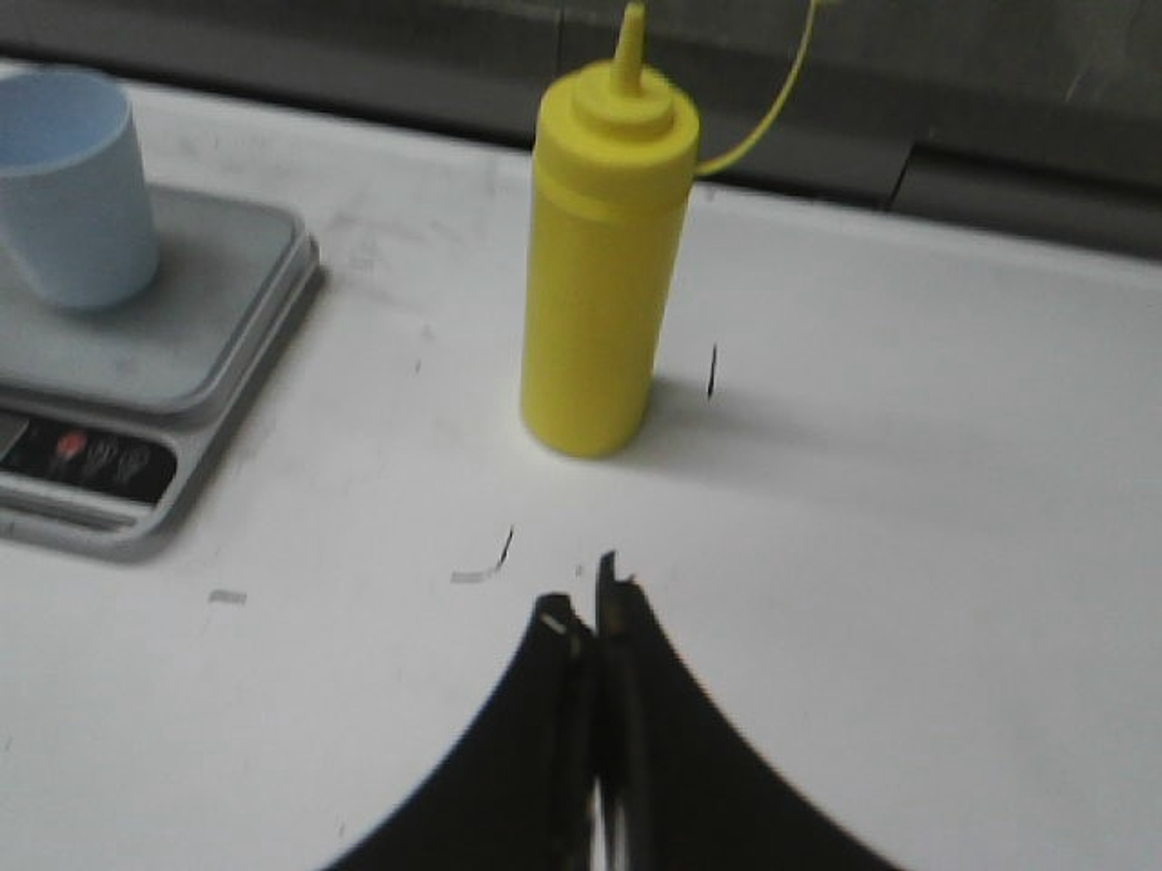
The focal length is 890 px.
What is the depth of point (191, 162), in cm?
56.7
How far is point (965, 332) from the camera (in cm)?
52.8
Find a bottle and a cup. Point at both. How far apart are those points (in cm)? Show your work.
Bottle: pixel (614, 153), depth ~ 33.1 cm
Cup: pixel (78, 234), depth ~ 38.3 cm
Gap in the image plane ~ 22.6 cm
Depth gap = 38.3 - 33.1 = 5.2 cm
Distance = sqrt(gap in the image plane**2 + depth gap**2) = sqrt(22.6**2 + 5.2**2) = 23.2 cm
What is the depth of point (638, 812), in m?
0.07
